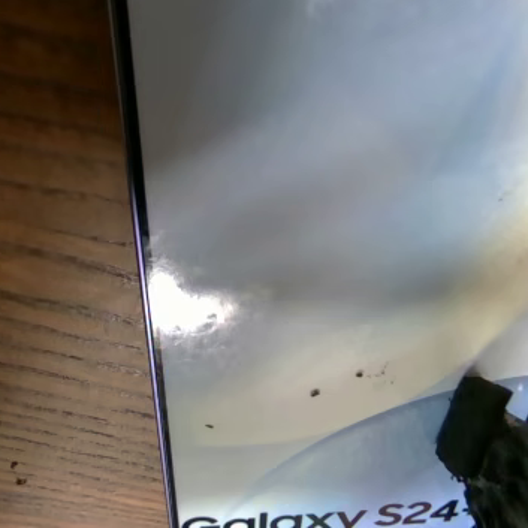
<question>Shift needed to aim at the phone located at column 397, row 141, excluding any forward motion? [m] A rough figure will do. Return JSON. Positive means right and down.</question>
<answer>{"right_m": 0.03, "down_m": -0.06}</answer>
